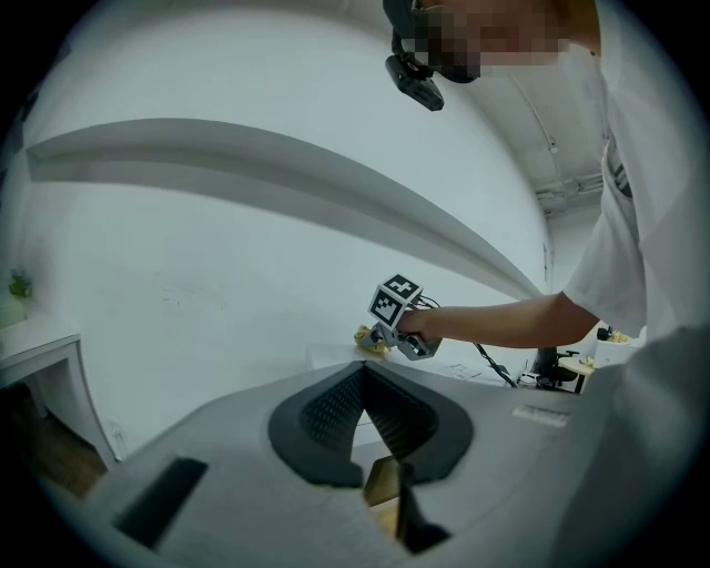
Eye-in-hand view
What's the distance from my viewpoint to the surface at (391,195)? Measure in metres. The surface at (391,195) sits about 0.557 m away.
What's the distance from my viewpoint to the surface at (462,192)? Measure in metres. The surface at (462,192) sits about 0.618 m away.
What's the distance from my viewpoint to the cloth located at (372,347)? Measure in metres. The cloth located at (372,347) sits about 0.376 m away.
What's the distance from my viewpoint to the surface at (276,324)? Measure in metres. The surface at (276,324) sits about 0.474 m away.
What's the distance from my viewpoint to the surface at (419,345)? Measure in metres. The surface at (419,345) sits about 0.296 m away.
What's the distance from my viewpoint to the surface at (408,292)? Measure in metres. The surface at (408,292) sits about 0.287 m away.
